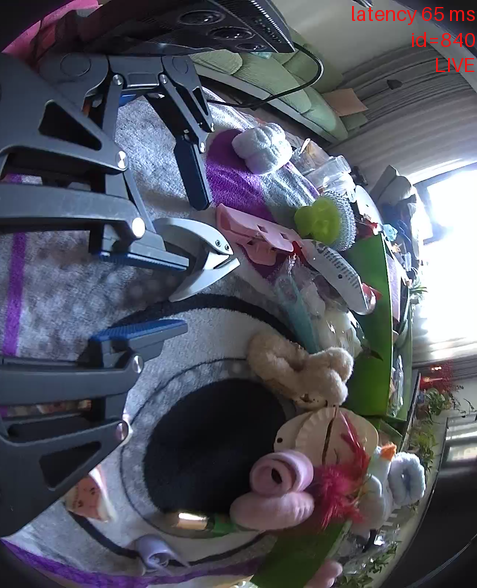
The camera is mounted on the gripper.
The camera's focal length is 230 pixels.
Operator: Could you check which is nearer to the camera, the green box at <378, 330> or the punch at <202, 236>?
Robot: punch
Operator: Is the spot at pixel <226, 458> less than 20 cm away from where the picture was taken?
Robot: Yes
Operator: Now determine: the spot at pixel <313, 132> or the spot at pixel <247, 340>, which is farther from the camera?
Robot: spot at pixel <313, 132>
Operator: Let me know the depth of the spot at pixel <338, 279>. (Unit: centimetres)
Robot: 19.6
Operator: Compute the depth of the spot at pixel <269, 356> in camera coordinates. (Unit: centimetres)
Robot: 16.6
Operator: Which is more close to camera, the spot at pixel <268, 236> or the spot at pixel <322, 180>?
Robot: spot at pixel <268, 236>
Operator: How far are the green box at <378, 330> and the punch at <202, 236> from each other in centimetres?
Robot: 23.1
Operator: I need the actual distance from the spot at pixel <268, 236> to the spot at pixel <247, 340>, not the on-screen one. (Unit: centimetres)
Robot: 8.7
